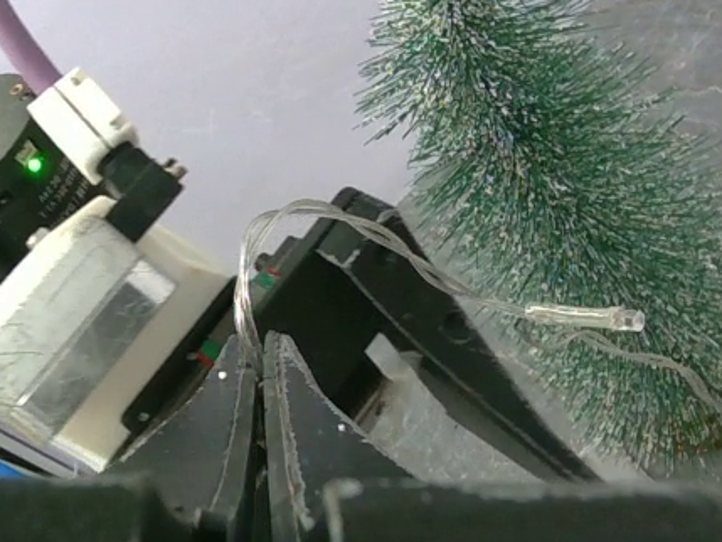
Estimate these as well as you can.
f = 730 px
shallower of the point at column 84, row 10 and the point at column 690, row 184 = point at column 690, row 184
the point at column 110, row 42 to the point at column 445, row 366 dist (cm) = 64.0
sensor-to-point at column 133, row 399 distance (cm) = 17.8
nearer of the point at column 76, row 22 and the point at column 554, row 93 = point at column 554, row 93
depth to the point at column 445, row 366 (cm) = 19.9
